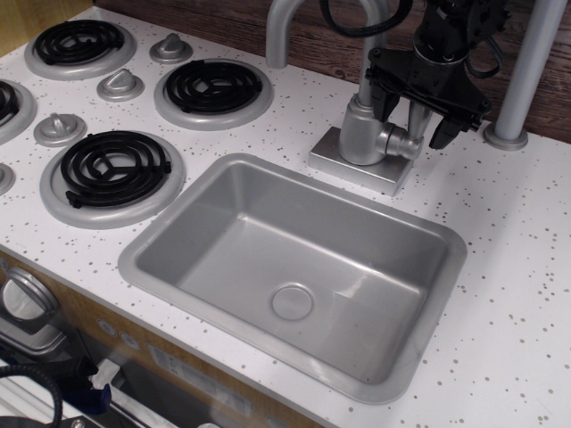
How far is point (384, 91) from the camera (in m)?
0.44
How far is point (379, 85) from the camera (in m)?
0.44
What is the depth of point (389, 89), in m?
0.44
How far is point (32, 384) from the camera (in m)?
0.28
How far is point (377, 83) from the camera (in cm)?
43.8
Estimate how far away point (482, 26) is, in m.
0.35
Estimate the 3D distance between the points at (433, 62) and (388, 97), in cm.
8.8
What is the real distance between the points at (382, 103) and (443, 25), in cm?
11.1
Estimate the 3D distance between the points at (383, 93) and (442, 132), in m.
0.06
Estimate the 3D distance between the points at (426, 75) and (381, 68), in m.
0.05
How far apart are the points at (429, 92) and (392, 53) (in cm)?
4.6
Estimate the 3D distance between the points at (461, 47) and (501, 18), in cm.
3.1
